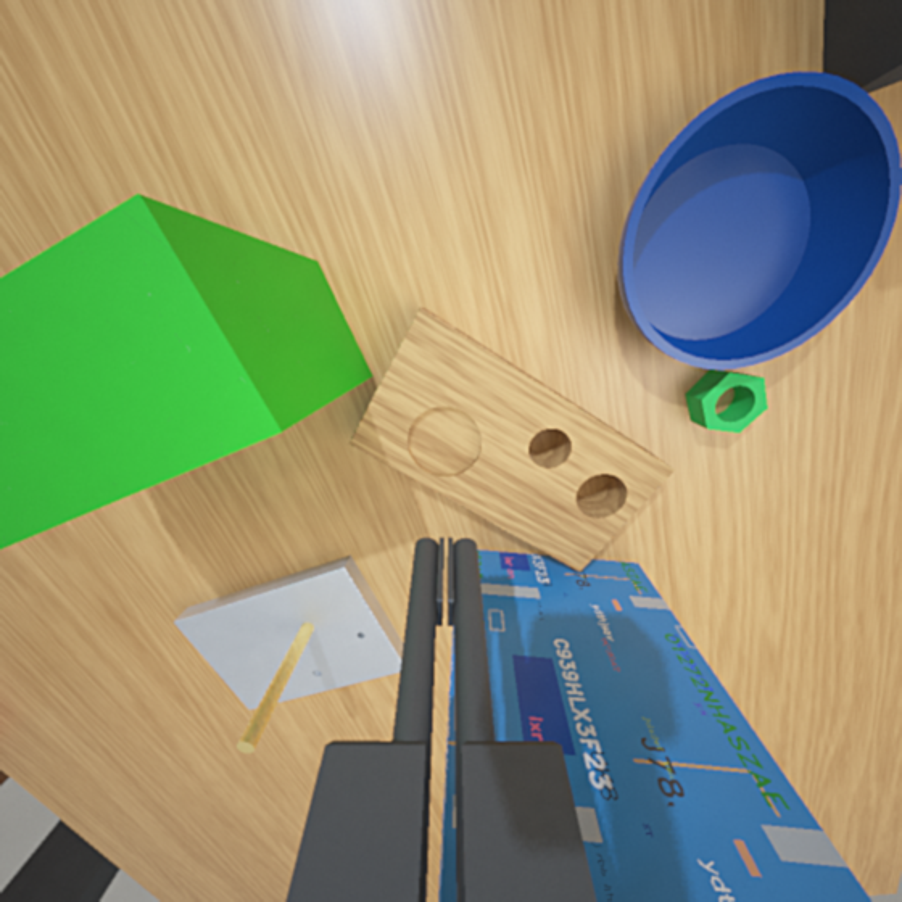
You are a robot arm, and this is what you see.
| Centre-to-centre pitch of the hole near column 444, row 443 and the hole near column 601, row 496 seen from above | 8 centimeters |
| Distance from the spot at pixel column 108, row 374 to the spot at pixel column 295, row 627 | 19 centimeters |
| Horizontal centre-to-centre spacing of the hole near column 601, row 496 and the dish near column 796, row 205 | 11 centimeters |
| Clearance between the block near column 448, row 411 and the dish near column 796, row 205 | 4 centimeters |
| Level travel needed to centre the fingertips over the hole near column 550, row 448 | 5 centimeters |
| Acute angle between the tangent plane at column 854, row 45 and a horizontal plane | 90° |
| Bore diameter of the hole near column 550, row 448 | 2 centimeters |
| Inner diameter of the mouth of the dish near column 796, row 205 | 8 centimeters |
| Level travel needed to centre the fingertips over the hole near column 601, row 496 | 7 centimeters |
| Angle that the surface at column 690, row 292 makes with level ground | 0° |
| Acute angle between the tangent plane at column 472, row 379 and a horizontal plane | 0° |
